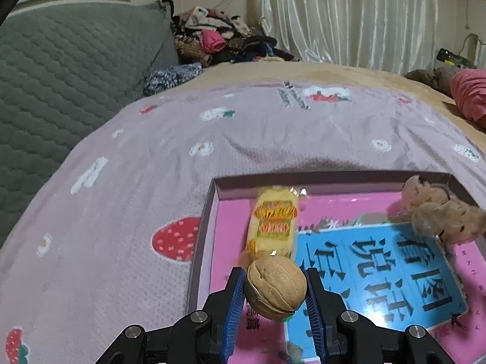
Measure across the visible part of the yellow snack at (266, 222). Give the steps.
Real size ≈ 3.9 cm
Edge pixels: (249, 222), (296, 223)
Apparent size = √((296 - 249)² + (223 - 222)²) = 47 px
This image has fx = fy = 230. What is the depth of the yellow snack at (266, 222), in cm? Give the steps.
Depth = focal length · real size / apparent size = 230 · 3.9 / 47 = 19.1 cm
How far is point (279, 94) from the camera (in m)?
0.501
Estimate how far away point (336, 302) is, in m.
0.089
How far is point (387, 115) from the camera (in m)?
0.414
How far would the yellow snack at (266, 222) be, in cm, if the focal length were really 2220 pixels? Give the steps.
Depth = focal length · real size / apparent size = 2220 · 3.9 / 47 = 184.2 cm
